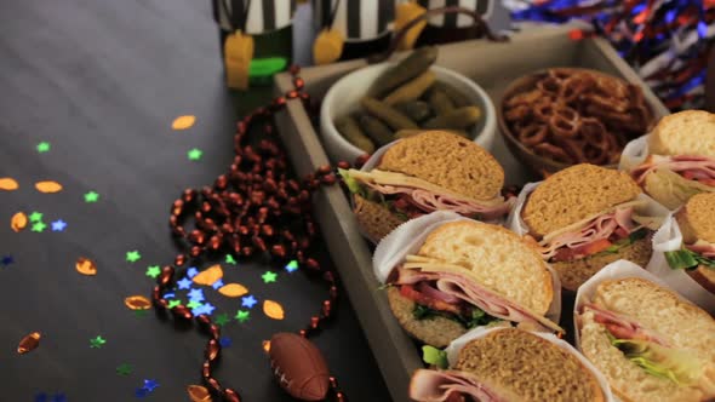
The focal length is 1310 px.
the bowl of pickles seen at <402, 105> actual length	11.7 cm
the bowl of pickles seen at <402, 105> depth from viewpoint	90.9 cm
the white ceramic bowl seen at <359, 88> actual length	11.9 cm
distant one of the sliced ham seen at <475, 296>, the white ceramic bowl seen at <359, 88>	the white ceramic bowl
